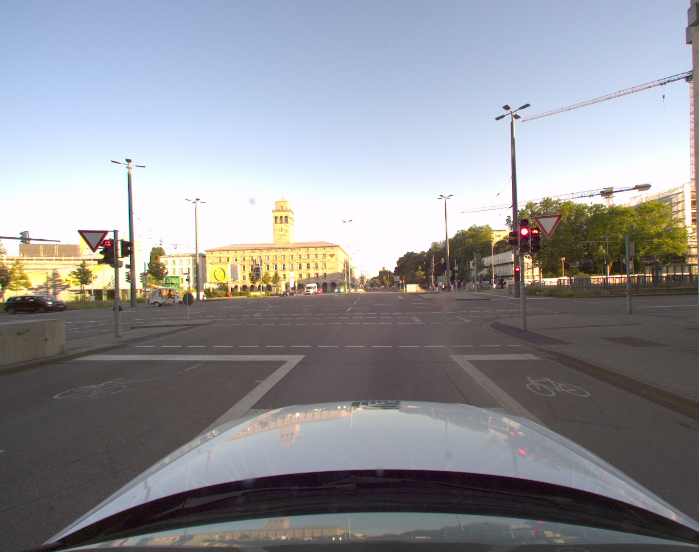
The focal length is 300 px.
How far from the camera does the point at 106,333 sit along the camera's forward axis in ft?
39.5

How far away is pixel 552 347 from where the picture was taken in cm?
655

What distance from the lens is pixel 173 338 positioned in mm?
9545

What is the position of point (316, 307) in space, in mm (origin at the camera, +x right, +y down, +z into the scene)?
(-2338, 2248, 21819)

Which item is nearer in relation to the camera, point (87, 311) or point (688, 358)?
point (688, 358)

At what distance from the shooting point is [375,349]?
7394mm

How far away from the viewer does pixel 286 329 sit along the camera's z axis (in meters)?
11.0

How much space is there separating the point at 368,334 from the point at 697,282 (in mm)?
10902

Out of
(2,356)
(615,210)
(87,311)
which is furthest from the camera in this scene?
(615,210)

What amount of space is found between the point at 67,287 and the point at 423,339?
80.4 m

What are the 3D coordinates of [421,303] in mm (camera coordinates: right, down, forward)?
(5487, 2052, 22493)

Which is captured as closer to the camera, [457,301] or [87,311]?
[457,301]

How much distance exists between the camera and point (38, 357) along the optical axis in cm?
664

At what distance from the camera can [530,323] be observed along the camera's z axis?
425 inches

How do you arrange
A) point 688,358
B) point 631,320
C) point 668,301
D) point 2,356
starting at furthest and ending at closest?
point 668,301 > point 631,320 > point 2,356 > point 688,358

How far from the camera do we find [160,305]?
104 feet

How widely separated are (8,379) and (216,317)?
11162 mm

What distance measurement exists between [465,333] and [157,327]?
12346mm

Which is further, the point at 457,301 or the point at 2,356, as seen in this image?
the point at 457,301

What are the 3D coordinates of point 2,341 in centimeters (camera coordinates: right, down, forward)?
(-640, 121, 607)

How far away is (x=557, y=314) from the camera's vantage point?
13.5m

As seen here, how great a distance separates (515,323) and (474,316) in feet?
8.61

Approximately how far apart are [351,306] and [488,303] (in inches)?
372
